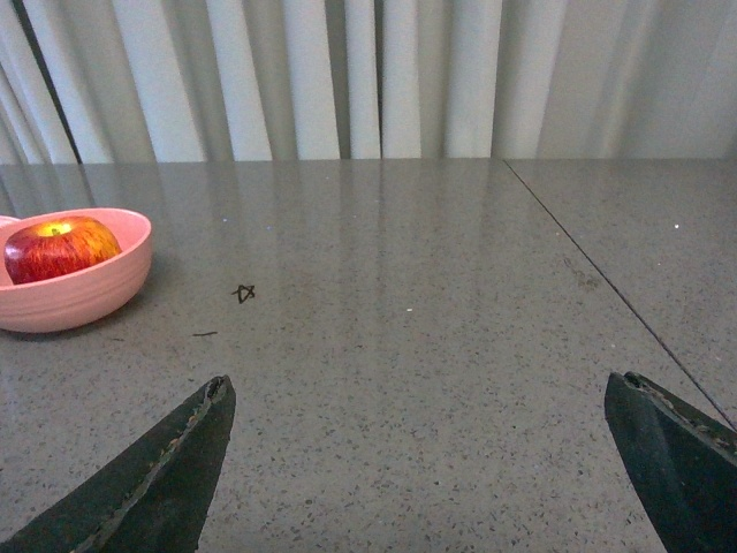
Looking down the gripper's axis, the fingertips are behind the bowl at column 65, row 302 by 6.9 inches.
The apple is located 13.2 inches from the end effector's fingertips.
